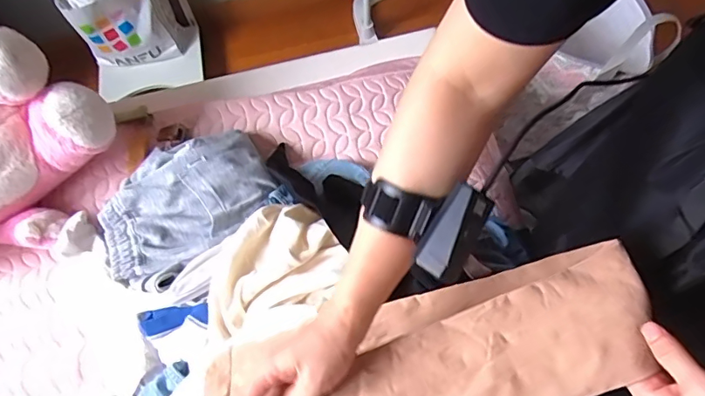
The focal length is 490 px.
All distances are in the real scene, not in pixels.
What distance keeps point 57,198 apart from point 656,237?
2.670 ft

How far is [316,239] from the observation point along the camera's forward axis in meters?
0.624

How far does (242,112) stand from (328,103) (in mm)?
148

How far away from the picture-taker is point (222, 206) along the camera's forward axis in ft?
2.348

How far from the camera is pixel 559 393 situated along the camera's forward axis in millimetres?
375

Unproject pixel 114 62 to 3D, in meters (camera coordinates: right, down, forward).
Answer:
(-0.649, -0.370, 1.342)

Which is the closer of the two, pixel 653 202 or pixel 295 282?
pixel 653 202

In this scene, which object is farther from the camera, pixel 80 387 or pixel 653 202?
pixel 80 387

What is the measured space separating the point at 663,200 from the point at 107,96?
1418mm

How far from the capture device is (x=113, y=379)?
0.666 meters

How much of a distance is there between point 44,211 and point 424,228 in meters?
0.634

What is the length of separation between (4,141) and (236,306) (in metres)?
0.410

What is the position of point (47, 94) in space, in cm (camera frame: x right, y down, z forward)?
(-40.0, -13.6, 64.5)

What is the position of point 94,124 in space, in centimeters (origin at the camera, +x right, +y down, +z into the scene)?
(-35.4, -10.1, 67.5)

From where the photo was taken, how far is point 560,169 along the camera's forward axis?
741 millimetres

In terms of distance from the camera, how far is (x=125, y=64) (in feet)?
4.475

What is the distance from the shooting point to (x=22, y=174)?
0.701 metres

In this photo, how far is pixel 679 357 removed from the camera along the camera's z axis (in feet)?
1.138

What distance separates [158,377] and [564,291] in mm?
509

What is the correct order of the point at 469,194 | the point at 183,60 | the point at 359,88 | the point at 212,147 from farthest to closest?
the point at 183,60
the point at 359,88
the point at 212,147
the point at 469,194

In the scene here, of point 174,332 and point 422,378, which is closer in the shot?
point 422,378

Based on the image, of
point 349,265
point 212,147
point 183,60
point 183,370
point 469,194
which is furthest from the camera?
point 183,60

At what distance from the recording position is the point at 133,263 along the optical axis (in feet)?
2.200
